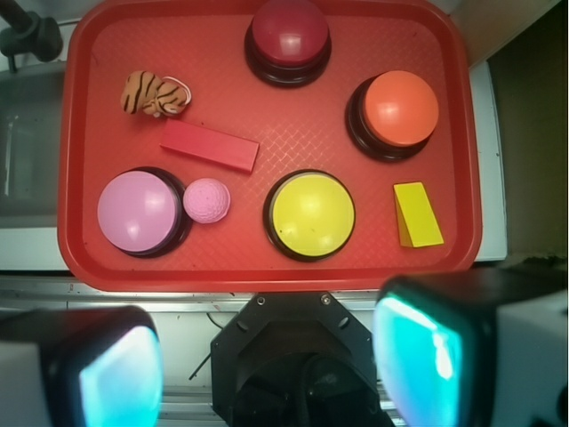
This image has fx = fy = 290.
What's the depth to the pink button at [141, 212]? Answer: around 24.5 cm
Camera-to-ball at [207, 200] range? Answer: around 24.4 cm
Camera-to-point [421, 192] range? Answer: around 27.7 cm
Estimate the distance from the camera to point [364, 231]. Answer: around 28.1 cm
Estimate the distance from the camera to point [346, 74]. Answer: around 28.9 cm
